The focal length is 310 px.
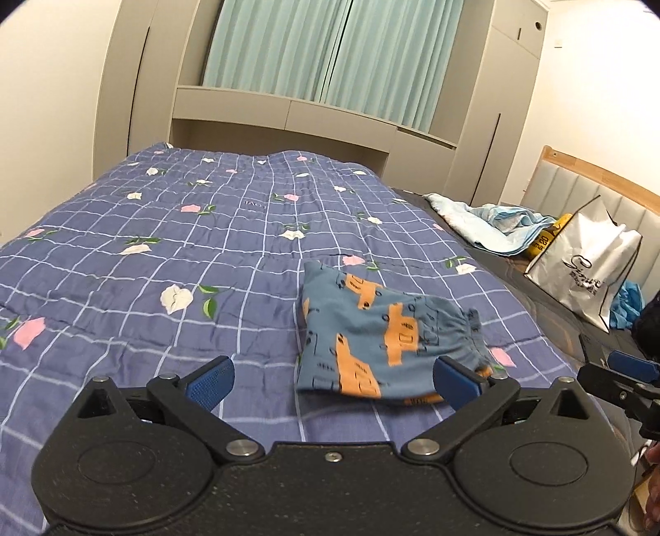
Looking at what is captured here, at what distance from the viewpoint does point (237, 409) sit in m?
0.242

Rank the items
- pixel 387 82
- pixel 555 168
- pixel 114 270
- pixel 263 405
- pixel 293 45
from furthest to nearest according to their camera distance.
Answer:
pixel 387 82
pixel 293 45
pixel 555 168
pixel 114 270
pixel 263 405

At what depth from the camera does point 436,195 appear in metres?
1.366

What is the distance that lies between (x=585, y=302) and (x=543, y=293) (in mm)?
145

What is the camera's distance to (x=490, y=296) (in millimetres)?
515

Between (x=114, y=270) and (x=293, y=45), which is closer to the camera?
(x=114, y=270)

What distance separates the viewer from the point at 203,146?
1.750 meters

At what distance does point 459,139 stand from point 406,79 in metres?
0.678

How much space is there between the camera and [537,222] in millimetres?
1080

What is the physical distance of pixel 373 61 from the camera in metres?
1.881

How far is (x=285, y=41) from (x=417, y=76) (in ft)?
3.470

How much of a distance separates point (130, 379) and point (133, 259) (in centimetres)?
22.5

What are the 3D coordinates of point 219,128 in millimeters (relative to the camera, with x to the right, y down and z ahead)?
(-729, -992, 1688)

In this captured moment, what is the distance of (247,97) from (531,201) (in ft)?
5.975

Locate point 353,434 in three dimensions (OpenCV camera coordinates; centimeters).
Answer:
(1.5, 12.0, 22.8)

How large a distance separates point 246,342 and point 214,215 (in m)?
0.373

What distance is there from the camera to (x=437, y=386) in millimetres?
133

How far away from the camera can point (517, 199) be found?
1.991m

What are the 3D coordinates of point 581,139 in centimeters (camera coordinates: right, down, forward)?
(160.8, -94.5, 136.2)

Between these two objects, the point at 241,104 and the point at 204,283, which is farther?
the point at 241,104

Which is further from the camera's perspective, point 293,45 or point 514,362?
point 293,45

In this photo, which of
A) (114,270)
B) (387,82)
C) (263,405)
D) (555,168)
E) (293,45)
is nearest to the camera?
(263,405)

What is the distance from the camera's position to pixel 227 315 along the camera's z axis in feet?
1.136
